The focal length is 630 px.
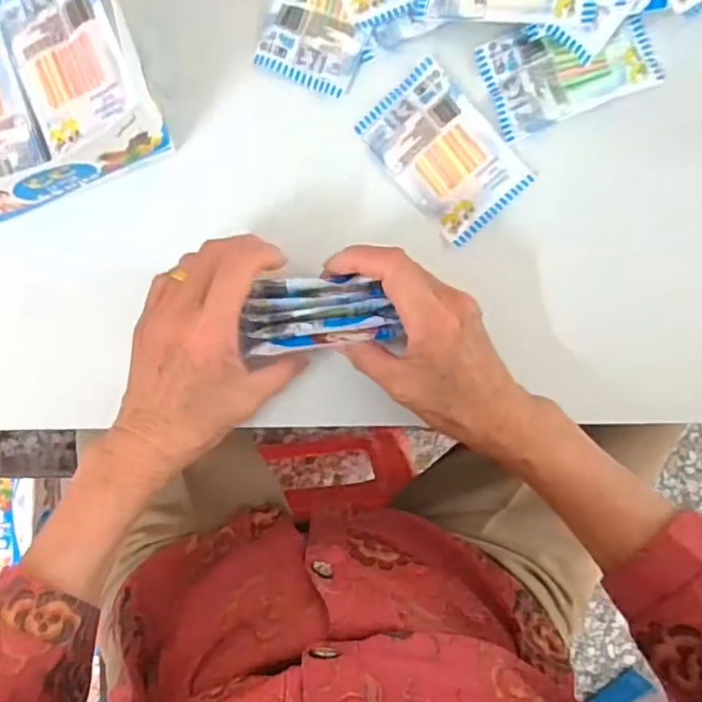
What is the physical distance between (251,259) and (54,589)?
20.3 cm

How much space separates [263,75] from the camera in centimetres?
44.0

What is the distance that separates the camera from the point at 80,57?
38.4cm

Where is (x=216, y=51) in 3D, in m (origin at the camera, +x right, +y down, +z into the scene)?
(-0.090, -0.190, 0.439)

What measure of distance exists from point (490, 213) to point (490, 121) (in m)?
0.06

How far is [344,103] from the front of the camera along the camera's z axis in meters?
0.44

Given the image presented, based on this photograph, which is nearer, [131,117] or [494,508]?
[131,117]

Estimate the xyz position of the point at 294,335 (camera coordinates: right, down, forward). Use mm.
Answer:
(-34, -7, 370)

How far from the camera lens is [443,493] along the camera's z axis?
567mm

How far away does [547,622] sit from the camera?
490 millimetres

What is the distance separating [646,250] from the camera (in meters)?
0.64

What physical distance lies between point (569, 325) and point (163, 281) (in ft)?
1.46

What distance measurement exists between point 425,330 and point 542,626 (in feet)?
0.94

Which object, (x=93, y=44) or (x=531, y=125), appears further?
(x=531, y=125)

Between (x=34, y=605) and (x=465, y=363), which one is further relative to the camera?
(x=465, y=363)

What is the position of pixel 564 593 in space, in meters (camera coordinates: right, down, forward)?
(0.175, 0.202, 0.511)

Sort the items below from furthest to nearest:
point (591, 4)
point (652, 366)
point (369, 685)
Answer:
1. point (652, 366)
2. point (591, 4)
3. point (369, 685)

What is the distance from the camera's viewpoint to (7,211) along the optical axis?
39.3cm

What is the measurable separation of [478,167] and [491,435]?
17.8cm

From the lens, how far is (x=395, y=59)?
43.9 cm

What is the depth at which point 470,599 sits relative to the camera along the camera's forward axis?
0.39m

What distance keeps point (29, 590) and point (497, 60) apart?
42.1 centimetres

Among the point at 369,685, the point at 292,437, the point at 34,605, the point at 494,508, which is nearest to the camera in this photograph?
the point at 369,685
